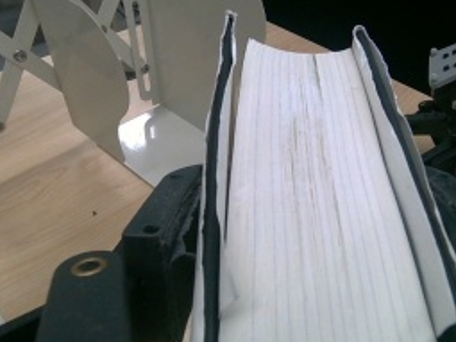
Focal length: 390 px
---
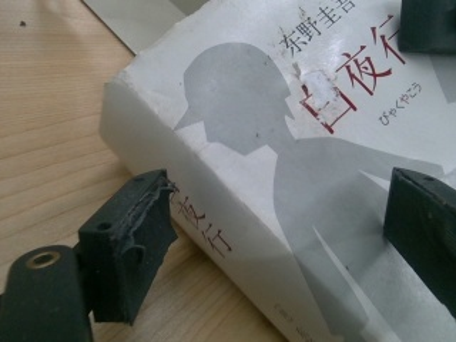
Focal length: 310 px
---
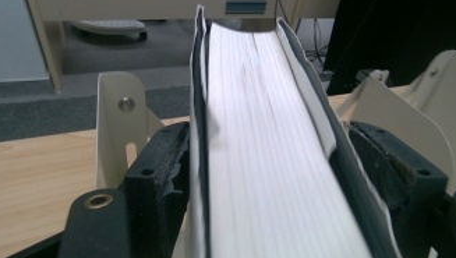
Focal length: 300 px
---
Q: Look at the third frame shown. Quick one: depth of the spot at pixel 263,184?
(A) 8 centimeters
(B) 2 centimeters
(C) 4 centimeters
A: (A) 8 centimeters
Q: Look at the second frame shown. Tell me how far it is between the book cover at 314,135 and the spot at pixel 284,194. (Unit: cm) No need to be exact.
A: 2 centimeters
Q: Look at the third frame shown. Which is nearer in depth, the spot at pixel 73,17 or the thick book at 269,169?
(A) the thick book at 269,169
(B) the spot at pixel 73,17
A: (A) the thick book at 269,169
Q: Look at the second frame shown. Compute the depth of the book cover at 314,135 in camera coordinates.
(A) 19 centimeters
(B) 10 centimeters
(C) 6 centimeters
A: (B) 10 centimeters
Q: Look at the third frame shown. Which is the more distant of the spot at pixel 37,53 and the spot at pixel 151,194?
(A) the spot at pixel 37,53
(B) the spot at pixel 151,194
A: (A) the spot at pixel 37,53
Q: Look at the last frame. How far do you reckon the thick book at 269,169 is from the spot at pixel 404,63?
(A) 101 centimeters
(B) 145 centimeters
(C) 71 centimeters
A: (B) 145 centimeters
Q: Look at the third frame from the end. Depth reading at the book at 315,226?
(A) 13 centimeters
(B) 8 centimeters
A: (B) 8 centimeters
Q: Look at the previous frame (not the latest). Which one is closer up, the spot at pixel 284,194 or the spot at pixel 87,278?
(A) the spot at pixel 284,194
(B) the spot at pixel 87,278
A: (B) the spot at pixel 87,278
